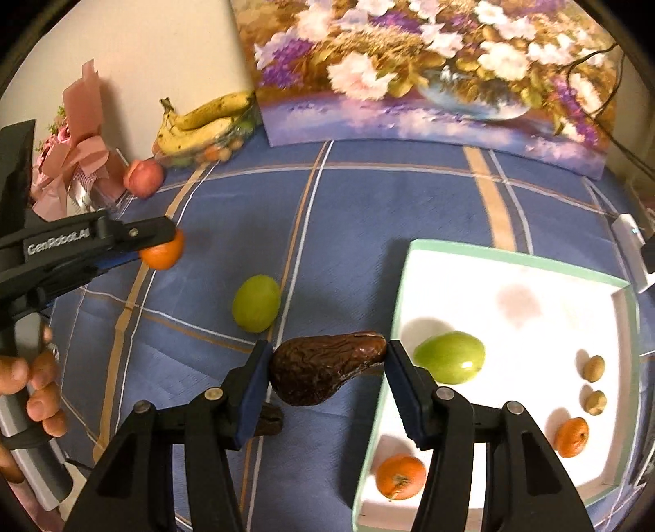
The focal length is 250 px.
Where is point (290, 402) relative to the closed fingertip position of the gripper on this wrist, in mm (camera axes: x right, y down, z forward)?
(-17, 18, -26)

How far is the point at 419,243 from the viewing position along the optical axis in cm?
18.9

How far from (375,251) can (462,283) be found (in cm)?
8.4

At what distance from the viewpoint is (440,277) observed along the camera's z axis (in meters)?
0.20

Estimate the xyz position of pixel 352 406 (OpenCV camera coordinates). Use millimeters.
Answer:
(19, 94, 172)

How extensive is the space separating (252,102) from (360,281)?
323 mm

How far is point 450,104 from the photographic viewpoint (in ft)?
0.78

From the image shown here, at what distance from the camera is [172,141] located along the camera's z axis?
0.33 meters

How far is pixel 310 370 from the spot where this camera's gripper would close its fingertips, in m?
0.03

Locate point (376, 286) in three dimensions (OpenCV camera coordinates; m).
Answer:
(0.043, 0.005, 0.211)

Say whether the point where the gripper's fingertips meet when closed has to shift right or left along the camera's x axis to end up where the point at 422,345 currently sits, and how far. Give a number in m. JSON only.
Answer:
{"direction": "right", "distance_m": 0.065}

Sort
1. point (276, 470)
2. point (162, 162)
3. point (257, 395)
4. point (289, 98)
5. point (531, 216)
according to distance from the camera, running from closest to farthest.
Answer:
point (257, 395) < point (276, 470) < point (531, 216) < point (289, 98) < point (162, 162)

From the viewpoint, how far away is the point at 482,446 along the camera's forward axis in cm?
13.2

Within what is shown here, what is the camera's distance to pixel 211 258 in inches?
10.32

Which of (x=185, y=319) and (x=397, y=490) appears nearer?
(x=397, y=490)

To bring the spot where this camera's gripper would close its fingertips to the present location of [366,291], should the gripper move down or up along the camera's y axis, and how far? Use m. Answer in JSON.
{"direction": "up", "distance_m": 0.027}

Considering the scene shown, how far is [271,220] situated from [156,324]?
0.594ft

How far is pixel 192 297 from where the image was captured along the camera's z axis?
244 mm

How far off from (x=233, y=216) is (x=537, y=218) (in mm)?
359

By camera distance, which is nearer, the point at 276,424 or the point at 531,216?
the point at 276,424

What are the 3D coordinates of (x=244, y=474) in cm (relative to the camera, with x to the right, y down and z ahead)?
(-6.9, 16.2, 15.6)

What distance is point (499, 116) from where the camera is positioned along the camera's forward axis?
223 mm

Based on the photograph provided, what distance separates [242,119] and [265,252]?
26.1 cm

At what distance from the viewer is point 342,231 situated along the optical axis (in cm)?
24.2

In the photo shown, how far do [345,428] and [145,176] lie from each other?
1.614 ft

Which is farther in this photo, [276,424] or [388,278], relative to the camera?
[388,278]

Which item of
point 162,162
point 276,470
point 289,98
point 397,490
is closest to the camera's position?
point 397,490
